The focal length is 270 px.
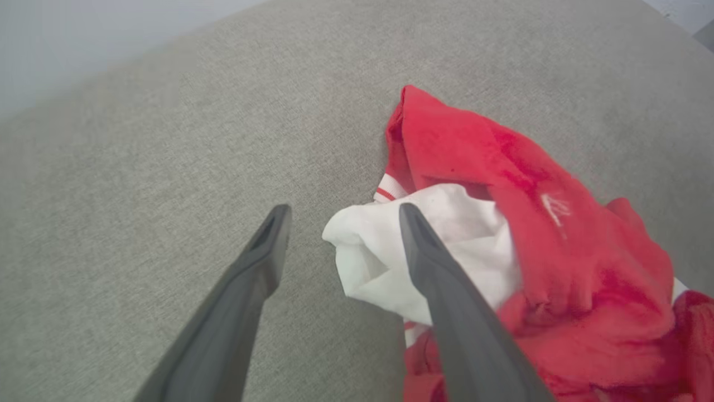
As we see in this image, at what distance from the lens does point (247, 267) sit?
0.075m

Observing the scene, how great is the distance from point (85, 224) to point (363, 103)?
20.7 centimetres

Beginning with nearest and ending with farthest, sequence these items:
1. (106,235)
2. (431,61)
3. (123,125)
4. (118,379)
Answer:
(118,379) → (106,235) → (123,125) → (431,61)

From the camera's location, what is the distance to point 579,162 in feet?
0.696

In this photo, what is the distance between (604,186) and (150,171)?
0.339 meters

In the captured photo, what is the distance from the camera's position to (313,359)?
0.145 m

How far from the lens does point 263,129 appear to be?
0.202m

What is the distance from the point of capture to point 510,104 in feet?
0.748

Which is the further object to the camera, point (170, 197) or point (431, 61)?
point (431, 61)

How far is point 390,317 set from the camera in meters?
0.157

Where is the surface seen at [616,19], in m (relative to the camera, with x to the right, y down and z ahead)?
(0.318, -0.210, 0.309)

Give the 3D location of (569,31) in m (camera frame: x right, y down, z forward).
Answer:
(0.234, -0.176, 0.285)

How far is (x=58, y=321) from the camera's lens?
143mm

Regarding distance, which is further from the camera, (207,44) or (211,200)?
(207,44)

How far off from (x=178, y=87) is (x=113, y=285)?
0.513 ft

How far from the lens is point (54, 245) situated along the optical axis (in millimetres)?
161

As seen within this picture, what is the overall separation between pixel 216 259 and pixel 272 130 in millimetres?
97
